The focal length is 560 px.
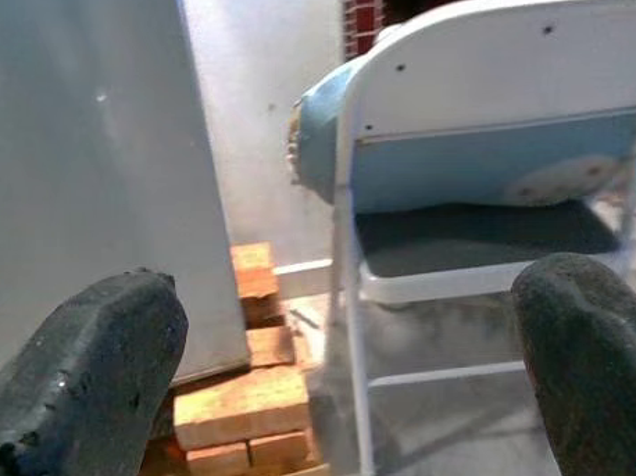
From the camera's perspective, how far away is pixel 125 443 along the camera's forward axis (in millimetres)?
75

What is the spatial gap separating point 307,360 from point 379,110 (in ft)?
2.200

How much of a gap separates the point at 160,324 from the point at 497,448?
992mm

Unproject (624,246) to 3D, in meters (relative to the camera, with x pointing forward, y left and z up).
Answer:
(0.802, -0.436, -0.012)

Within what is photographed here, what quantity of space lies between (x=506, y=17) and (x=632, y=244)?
42.6cm

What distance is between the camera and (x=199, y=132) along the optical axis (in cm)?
68.7

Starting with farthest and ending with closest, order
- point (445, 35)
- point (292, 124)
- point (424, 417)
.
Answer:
point (424, 417), point (292, 124), point (445, 35)

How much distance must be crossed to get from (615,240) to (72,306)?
86.6 cm

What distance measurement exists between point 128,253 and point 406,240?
394 mm

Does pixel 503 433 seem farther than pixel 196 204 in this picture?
Yes

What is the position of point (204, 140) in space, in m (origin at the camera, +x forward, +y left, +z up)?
(0.695, 0.142, 0.121)

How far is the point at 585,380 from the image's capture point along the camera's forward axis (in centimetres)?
7.6

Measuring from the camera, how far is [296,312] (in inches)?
51.56

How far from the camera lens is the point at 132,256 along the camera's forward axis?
747mm

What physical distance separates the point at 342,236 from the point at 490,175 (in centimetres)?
23.7

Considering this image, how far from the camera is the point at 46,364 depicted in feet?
0.207

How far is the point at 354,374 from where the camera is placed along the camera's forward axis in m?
0.849

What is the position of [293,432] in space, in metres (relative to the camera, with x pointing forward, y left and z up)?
(0.871, 0.039, -0.308)

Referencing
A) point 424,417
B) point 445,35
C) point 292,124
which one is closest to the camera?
point 445,35

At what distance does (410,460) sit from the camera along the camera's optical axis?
0.950 meters

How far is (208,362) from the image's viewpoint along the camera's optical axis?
87.1 centimetres

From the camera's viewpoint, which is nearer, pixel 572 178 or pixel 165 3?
pixel 165 3

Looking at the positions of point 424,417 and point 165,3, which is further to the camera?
point 424,417
